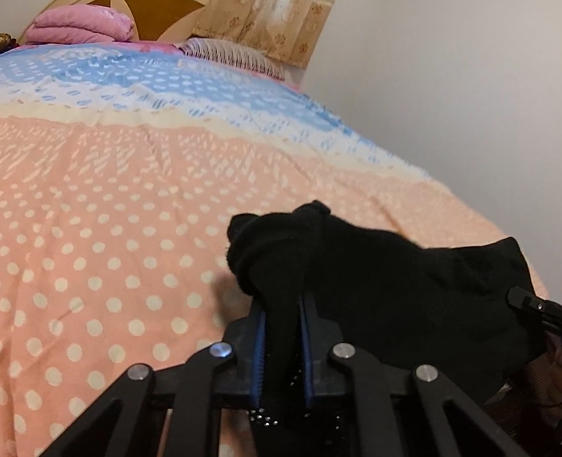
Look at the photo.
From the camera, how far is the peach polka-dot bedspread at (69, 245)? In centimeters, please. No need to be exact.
Maybe 15 cm.
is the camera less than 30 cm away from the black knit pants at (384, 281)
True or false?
true
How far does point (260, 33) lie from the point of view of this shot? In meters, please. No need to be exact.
I'd say 1.43 m.
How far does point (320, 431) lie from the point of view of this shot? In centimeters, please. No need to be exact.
Its depth is about 10 cm.
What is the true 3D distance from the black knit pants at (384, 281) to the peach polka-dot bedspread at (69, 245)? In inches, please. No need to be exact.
Straight line: 9 in.
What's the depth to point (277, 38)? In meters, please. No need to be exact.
The depth is 1.51 m.
